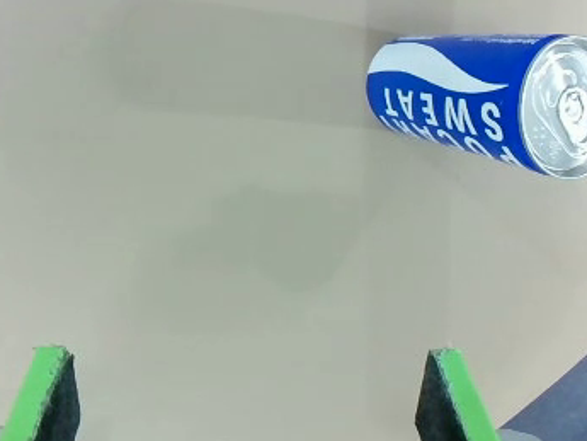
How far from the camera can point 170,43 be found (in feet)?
0.92

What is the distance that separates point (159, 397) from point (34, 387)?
229 millimetres

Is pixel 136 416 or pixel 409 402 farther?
pixel 409 402

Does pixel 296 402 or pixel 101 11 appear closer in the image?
pixel 101 11

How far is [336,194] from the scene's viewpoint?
1.069 feet

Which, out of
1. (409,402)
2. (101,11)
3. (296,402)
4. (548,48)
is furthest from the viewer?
(409,402)

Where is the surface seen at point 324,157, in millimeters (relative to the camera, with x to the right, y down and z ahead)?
(16, -33, 319)

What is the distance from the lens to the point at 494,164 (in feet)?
1.16

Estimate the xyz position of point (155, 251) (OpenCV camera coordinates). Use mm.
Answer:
(-69, 16, 304)

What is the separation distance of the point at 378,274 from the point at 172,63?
163mm

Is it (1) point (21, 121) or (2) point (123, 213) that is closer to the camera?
(1) point (21, 121)

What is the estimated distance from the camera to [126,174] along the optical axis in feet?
0.95

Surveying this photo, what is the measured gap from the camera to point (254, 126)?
0.30m

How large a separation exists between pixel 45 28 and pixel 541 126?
0.22 m

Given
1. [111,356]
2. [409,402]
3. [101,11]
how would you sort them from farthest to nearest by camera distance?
[409,402] > [111,356] > [101,11]

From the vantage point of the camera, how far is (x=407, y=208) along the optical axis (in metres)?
0.34

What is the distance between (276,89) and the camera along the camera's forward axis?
0.30 meters

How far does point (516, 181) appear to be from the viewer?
14.18 inches

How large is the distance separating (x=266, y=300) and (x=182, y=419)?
0.09 meters

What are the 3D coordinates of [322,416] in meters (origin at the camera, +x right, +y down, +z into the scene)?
(0.019, 0.119, 0.361)

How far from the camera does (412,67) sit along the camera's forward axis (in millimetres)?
267

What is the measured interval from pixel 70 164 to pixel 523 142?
7.96 inches
